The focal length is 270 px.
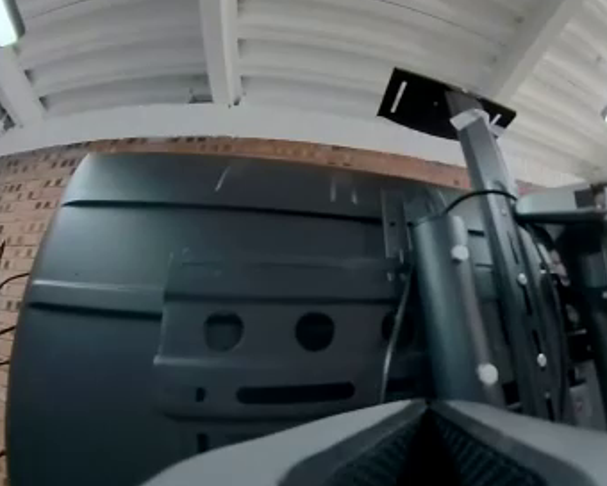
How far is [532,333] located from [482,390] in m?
0.125

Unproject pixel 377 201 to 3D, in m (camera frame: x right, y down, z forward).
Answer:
(0.102, -0.062, 0.377)

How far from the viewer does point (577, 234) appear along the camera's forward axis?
165 mm

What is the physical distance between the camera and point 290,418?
163 millimetres

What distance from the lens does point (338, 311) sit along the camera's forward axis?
0.202 meters

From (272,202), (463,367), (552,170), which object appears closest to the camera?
(463,367)

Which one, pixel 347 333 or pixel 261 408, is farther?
pixel 347 333

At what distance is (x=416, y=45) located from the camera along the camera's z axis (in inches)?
43.96

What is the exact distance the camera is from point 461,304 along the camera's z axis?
0.530ft

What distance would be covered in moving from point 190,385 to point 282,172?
11.91 inches

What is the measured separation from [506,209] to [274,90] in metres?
1.520

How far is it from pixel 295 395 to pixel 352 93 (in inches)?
62.04

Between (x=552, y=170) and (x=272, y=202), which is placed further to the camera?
(x=552, y=170)

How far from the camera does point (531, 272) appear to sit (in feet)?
0.711

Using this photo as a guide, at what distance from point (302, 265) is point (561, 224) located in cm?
23.3

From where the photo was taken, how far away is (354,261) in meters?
0.227

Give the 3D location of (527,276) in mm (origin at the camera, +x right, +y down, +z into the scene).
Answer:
(231, 32, 214)

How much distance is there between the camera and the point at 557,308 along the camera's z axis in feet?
0.648

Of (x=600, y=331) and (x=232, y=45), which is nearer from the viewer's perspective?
(x=600, y=331)

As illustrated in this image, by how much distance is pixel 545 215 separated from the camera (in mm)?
170

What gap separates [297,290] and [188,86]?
5.626 feet

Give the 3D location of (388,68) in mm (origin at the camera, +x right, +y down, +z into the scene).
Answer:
(370, -923, 1256)

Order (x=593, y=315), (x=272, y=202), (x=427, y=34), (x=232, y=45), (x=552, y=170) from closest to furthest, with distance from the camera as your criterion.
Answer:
(x=593, y=315) → (x=272, y=202) → (x=427, y=34) → (x=232, y=45) → (x=552, y=170)
